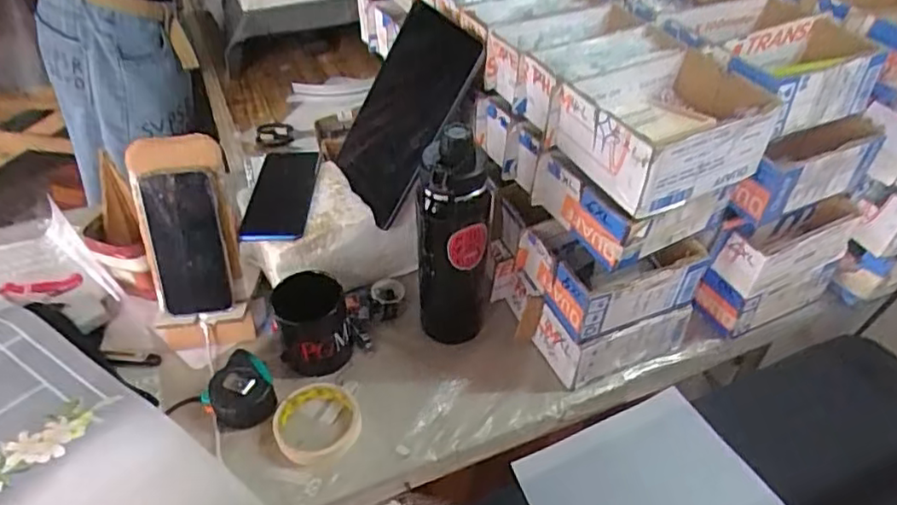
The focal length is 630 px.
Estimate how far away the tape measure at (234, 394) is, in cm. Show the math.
Opposite edges: (229, 356), (270, 417)
Actual size ≈ 8.2 cm
Size in the image = √((270 − 229)² + (417 − 356)²) = 73 px
Distance from the camera = focal length × actual size / size in the image = 630 × 8.2 / 73 = 70.8 cm
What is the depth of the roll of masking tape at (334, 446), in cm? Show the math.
Opposite edges: (271, 424), (362, 424)
Actual size ≈ 10.0 cm
Size in the image = 362 − 271 = 91 px
Distance from the camera = focal length × actual size / size in the image = 630 × 10.0 / 91 = 69.2 cm
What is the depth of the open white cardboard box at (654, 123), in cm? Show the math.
Opposite edges: (571, 161), (780, 100)
Actual size ≈ 21.5 cm
Size in the image = √((780 − 571)² + (161 − 100)²) = 218 px
Distance from the camera = focal length × actual size / size in the image = 630 × 21.5 / 218 = 62.1 cm
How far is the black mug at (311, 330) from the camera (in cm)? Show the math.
Opposite edges: (301, 271), (322, 376)
Actual size ≈ 12.4 cm
Size in the image = √((322 − 301)² + (376 − 271)²) = 107 px
Distance from the camera = focal length × actual size / size in the image = 630 × 12.4 / 107 = 73.0 cm
